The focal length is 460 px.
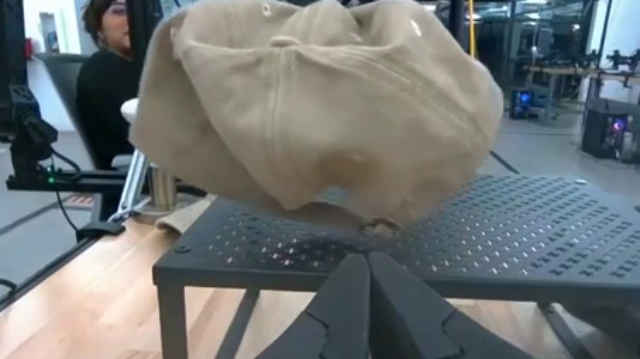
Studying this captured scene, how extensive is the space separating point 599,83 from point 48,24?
5482 mm

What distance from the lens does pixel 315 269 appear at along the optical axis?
24.5cm

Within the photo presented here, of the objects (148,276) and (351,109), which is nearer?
(351,109)

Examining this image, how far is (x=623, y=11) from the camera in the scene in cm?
468.8

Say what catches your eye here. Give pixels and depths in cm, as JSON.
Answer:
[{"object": "person", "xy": [109, 72], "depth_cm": 94.9}]

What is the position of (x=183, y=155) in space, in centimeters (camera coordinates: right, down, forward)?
(-6.8, -1.2, 23.2)

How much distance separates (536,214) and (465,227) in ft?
0.21

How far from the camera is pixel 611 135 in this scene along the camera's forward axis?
4382 mm

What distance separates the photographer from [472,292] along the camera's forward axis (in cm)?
23.4

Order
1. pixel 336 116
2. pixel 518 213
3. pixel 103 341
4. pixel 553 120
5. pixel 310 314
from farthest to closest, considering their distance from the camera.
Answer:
pixel 553 120 > pixel 103 341 > pixel 518 213 > pixel 336 116 > pixel 310 314

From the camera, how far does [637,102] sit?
172.16 inches

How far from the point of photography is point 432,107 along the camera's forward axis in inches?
7.97

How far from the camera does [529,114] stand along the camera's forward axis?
5.76m

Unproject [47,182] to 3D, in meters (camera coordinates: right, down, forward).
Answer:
(-0.475, 0.005, 0.798)

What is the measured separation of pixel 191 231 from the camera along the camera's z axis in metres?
0.29

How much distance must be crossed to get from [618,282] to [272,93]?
0.20 m

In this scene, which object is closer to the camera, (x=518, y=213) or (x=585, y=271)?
(x=585, y=271)

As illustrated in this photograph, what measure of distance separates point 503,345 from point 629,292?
21.3cm
